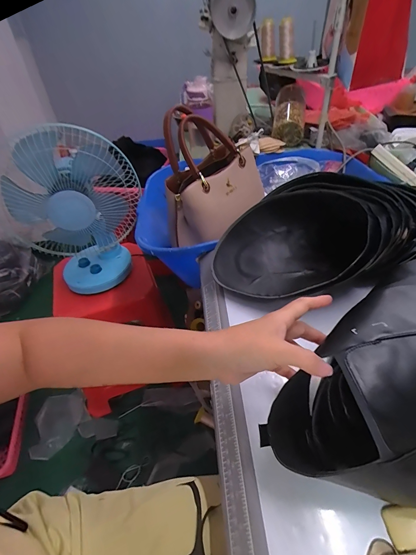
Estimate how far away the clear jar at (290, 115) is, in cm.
97.3
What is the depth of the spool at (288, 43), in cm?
92.5
